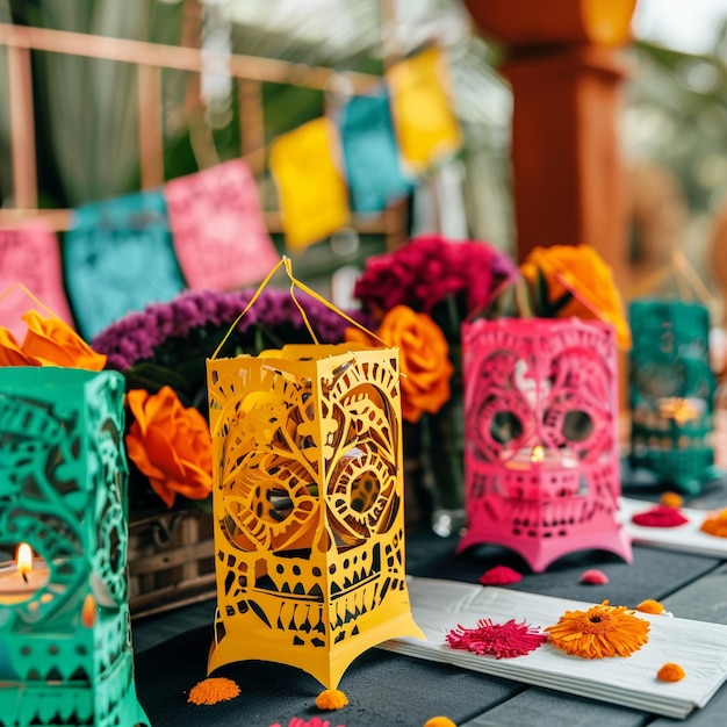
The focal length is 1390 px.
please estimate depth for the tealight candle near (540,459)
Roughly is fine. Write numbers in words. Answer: nine hundred forty-seven millimetres
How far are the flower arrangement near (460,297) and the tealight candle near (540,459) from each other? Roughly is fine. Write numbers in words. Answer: one hundred seventy-eight millimetres
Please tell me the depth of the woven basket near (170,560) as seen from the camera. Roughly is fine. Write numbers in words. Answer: eight hundred ninety-nine millimetres
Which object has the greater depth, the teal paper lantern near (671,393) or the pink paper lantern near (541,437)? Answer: the teal paper lantern
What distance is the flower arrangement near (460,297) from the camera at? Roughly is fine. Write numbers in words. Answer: one thousand seventy-three millimetres
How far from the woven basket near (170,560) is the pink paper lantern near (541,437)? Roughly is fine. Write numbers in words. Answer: two hundred sixty-five millimetres
